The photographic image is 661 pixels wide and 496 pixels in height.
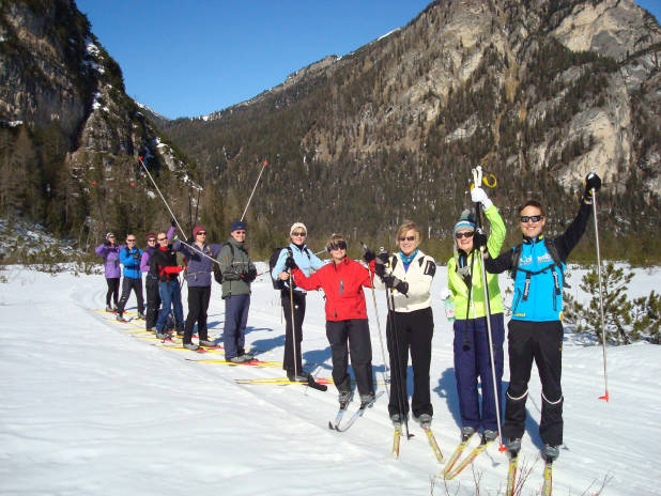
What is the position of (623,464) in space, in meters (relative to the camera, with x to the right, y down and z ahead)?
(2.62, 1.94, 3.97)

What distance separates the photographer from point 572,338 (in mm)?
10000

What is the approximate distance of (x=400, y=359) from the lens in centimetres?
459

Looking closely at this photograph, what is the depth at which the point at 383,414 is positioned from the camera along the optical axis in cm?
505

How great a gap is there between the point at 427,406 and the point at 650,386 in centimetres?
391

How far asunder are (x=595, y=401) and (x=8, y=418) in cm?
640

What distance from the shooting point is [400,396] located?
433cm

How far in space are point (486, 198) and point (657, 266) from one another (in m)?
28.6

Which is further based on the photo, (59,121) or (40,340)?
(59,121)

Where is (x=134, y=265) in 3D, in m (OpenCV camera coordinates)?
(-4.98, 0.45, 11.23)

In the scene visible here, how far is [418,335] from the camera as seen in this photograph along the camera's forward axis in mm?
4559

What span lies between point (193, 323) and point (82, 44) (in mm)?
62521

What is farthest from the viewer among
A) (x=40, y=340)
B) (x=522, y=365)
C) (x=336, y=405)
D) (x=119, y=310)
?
(x=119, y=310)

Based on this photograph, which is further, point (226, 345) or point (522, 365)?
point (226, 345)

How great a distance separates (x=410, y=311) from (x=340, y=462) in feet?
5.50

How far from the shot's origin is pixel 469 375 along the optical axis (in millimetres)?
4262

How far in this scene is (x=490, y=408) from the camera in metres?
4.19

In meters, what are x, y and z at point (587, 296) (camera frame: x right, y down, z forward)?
(9.07, 1.72, 15.62)

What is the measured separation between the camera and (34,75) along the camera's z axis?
47.0 meters

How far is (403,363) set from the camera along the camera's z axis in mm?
4609

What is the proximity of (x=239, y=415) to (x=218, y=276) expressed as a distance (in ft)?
10.7

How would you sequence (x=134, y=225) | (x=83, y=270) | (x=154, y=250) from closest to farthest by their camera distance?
(x=154, y=250) → (x=83, y=270) → (x=134, y=225)

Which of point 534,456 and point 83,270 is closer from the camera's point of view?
point 534,456
